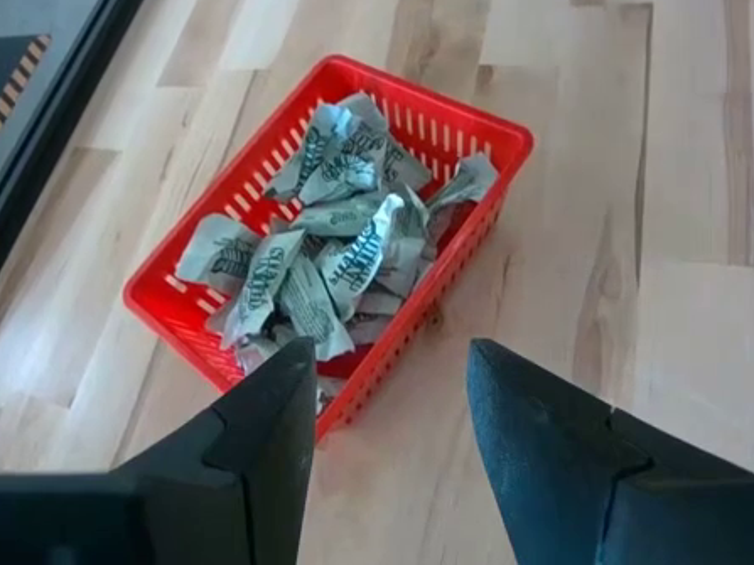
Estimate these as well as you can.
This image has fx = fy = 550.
Input: Is the crinkled packet at x=213, y=263 small enough across to fit a 0.5 in opening?
1) Yes
2) No
Output: 2
Input: How far from the camera would you say the crinkled packet at x=213, y=263 is?
1) 1.6 in
2) 9.4 in
3) 5.2 in
4) 2.9 in
Output: 2
